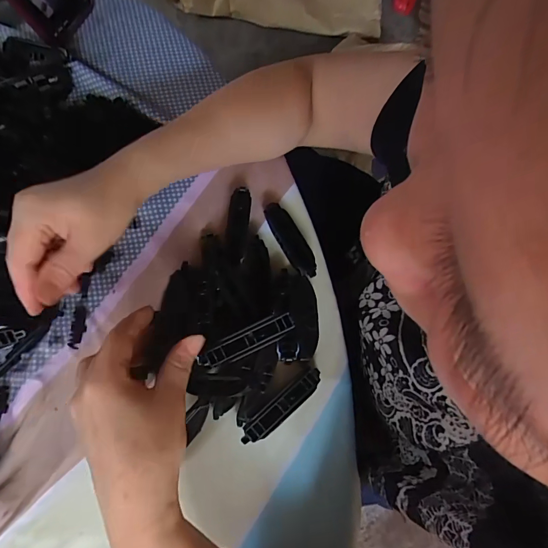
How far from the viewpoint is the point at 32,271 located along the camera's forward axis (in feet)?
0.859

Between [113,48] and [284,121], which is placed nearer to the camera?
[284,121]

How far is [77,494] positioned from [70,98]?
0.380 meters

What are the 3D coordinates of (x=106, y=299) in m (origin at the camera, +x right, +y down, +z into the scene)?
(-0.154, 0.023, 0.360)

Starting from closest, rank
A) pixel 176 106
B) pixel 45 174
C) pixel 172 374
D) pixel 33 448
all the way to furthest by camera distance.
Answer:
pixel 172 374 < pixel 33 448 < pixel 45 174 < pixel 176 106

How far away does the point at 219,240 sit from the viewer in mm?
366

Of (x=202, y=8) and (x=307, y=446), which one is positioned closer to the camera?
(x=307, y=446)

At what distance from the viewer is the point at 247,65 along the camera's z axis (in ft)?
4.762

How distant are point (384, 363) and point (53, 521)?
28.7cm

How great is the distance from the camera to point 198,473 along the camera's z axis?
32.2cm

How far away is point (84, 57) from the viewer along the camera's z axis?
43.2 cm

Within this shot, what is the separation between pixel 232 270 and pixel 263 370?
0.092 meters

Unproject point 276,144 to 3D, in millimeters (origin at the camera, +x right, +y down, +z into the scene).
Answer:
(3, -123, 373)

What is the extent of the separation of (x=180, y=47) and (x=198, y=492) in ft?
1.450

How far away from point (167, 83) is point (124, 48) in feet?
0.216

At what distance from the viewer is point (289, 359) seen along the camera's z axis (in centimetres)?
33.5

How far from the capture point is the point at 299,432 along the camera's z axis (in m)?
0.336

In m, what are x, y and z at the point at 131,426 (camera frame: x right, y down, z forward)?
(-0.081, 0.087, 0.223)

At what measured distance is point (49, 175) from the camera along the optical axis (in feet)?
1.218

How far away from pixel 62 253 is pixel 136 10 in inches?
13.73

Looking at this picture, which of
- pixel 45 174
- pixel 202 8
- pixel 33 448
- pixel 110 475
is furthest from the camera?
pixel 202 8

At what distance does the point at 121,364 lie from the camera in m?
0.242

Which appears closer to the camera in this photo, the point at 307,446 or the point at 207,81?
the point at 307,446
